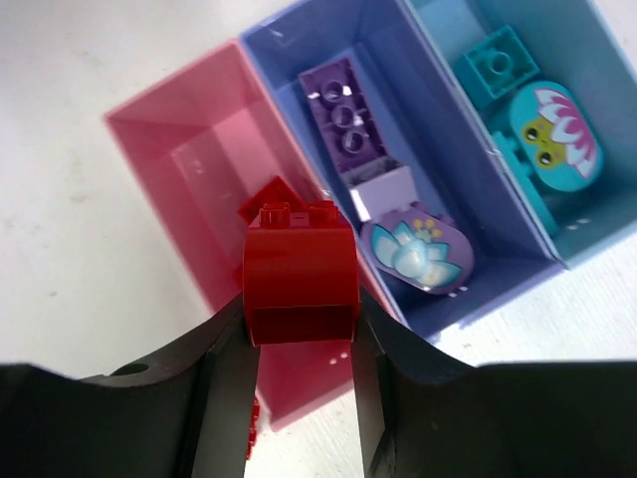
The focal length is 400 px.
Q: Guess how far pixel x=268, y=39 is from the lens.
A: 19.1 cm
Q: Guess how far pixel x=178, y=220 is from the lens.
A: 20.0 cm
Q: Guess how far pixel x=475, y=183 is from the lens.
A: 20.4 cm
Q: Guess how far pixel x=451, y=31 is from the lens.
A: 24.4 cm
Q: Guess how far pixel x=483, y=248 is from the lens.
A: 23.7 cm
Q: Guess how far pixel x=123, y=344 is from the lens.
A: 25.2 cm
